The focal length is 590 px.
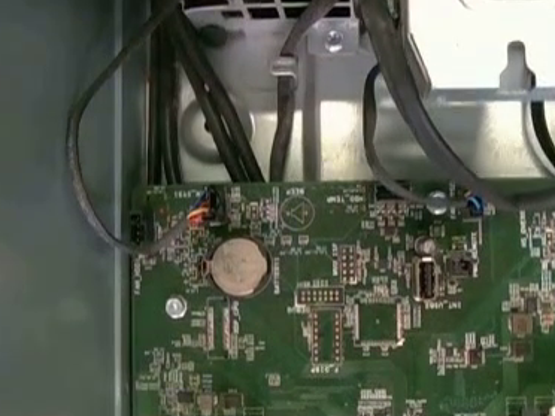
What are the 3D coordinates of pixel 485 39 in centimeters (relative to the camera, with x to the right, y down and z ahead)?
(4.7, -3.8, 13.0)

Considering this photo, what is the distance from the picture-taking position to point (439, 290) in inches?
8.07

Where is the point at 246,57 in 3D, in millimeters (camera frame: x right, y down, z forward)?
(-11, -59, 240)

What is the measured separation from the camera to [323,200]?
8.42 inches

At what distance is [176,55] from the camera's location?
0.786 ft

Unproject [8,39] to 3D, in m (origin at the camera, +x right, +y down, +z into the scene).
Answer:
(-0.066, -0.041, 0.157)

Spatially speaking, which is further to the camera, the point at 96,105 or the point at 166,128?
the point at 166,128

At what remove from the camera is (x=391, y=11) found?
0.491 feet

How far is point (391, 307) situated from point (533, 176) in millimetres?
75

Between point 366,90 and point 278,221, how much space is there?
0.199ft

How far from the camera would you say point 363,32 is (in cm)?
22.9

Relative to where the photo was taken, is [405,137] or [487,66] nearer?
[487,66]

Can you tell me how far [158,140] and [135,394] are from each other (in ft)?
0.31

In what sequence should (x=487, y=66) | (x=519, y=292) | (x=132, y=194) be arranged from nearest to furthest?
(x=487, y=66) < (x=519, y=292) < (x=132, y=194)

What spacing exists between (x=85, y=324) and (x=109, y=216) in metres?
0.04

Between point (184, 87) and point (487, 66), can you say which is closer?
point (487, 66)

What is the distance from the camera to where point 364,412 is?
204 millimetres

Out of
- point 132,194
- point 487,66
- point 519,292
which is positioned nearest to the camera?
point 487,66

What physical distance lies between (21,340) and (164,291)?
67 mm

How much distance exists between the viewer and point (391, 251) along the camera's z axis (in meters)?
0.21

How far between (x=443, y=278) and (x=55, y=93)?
0.450ft

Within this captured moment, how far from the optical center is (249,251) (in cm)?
20.9

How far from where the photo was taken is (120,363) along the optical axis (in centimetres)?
21.2
